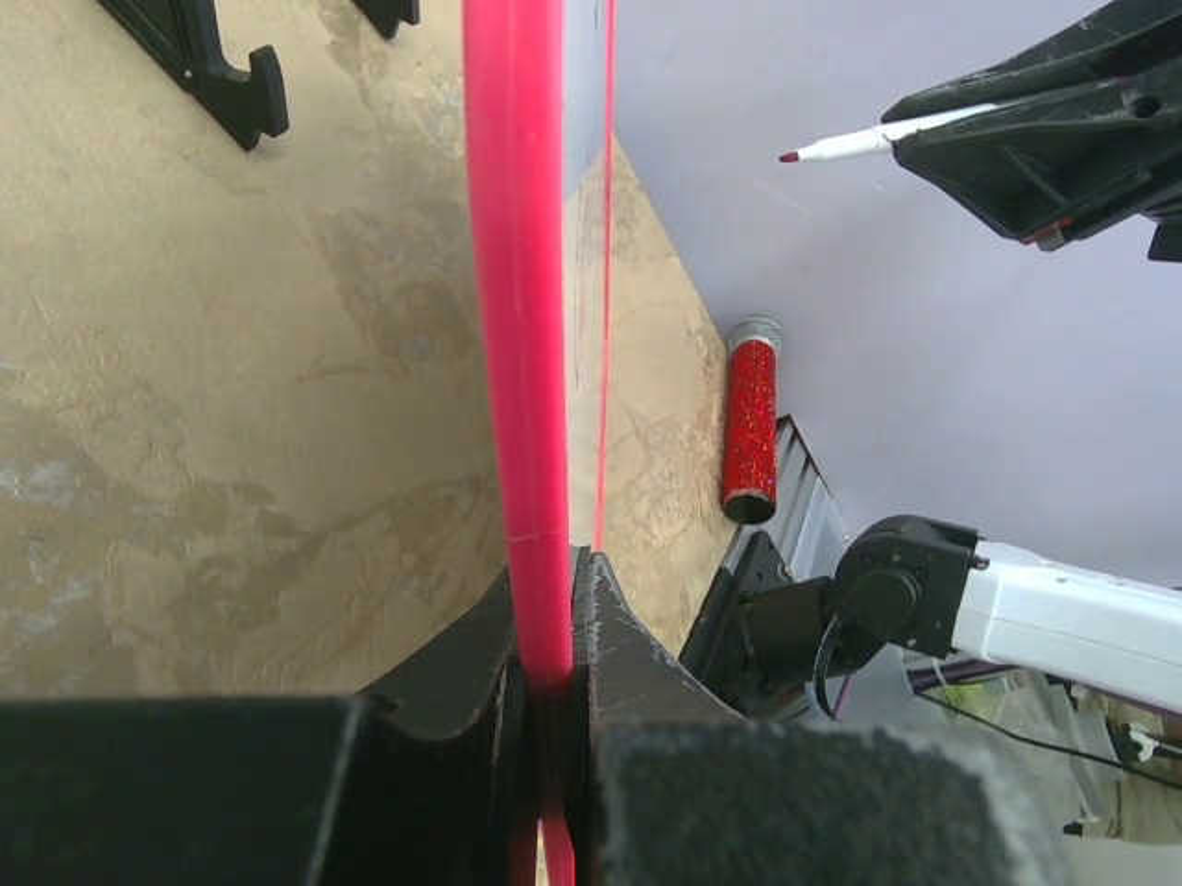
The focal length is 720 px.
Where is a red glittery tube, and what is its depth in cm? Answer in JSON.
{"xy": [752, 342], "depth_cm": 65.5}
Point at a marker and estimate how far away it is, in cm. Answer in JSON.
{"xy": [876, 139], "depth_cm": 26.0}
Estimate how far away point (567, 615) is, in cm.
8.3
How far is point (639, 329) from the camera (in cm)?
53.3
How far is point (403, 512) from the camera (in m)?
0.294
